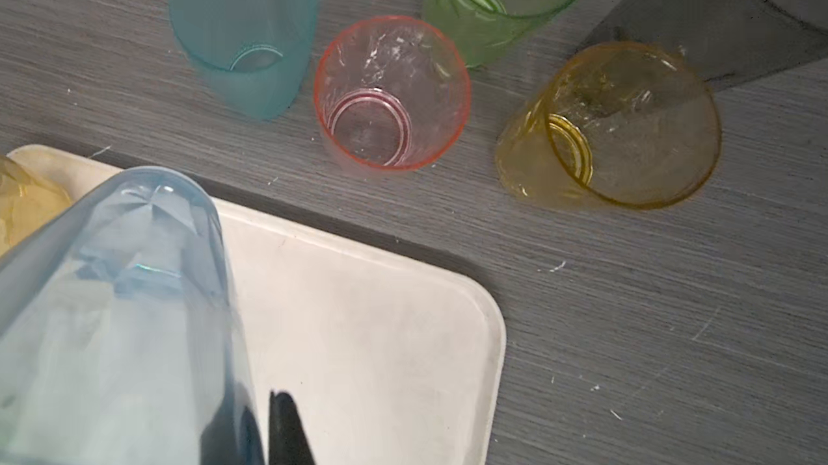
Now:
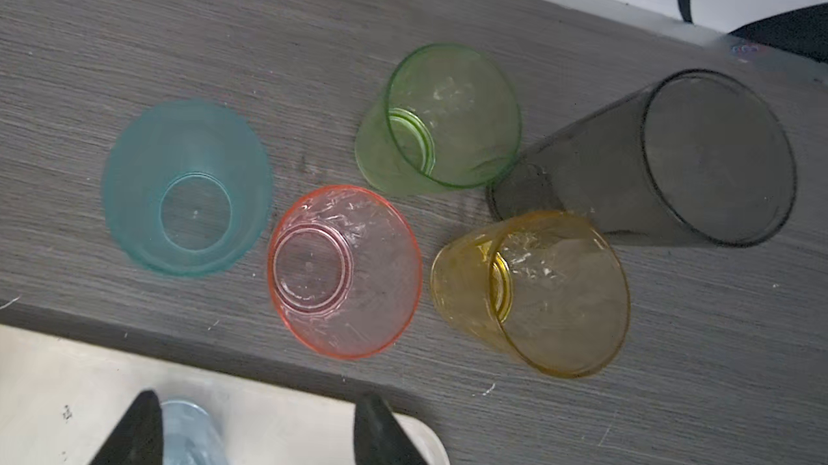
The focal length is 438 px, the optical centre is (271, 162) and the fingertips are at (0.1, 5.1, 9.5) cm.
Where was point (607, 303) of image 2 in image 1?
[697, 136]
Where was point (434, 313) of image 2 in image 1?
[498, 186]
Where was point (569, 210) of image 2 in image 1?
[652, 44]
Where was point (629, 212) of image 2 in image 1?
[726, 37]
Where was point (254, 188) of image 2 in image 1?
[299, 15]
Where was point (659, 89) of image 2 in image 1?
out of view
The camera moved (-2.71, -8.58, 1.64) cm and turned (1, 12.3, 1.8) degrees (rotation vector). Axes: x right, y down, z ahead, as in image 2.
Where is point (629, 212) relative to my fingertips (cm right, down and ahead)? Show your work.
Same point in image 1: (726, 37)
Lens distortion: small
Corrected for the turn = (726, 37) rotated by (-1, -12.3, -1.8) degrees = (560, 55)
Shift in y = 55 - 212 = -157 px
Pixels from centre = 55 - 162 = -107 px
Depth = (focal length · move down - pixels from centre · move ahead) / shift = (438 · (-8.58) - (-107) · 1.64) / (-157) = (-3758.04 - (-175.48)) / (-157) = -3582.56 / (-157) = 22.8 cm
Right of the camera ≈ 18.8 cm
Down from the camera ≈ 2.4 cm
Offset = (right, down, depth) - fingertips = (18.8, 2.4, 22.8) - (0.1, 5.1, 9.5) = (18.7, -2.7, 13.3) cm
Is that point where the fingertips would close? no
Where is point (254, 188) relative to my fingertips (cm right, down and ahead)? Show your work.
Same point in image 1: (299, 15)
Lens distortion: small
Corrected for the turn = (299, 15) rotated by (-1, -12.3, -1.8) degrees = (200, 23)
Shift in y = 23 - 188 = -165 px
Pixels from centre = 23 - 162 = -139 px
Depth = (focal length · move down - pixels from centre · move ahead) / shift = (438 · (-8.58) - (-139) · 1.64) / (-165) = (-3758.04 - (-227.96)) / (-165) = -3530.08 / (-165) = 21.4 cm
Right of the camera = (x - centre x) · depth / focal length = (254 - 271) · 21.4 / 438 = -0.8 cm
Down from the camera = (y - centre y) · depth / focal length = (188 - 162) · 21.4 / 438 = 1.3 cm
Offset = (right, down, depth) - fingertips = (-0.8, 1.3, 21.4) - (0.1, 5.1, 9.5) = (-0.9, -3.8, 11.9) cm
Is that point where the fingertips would close? no
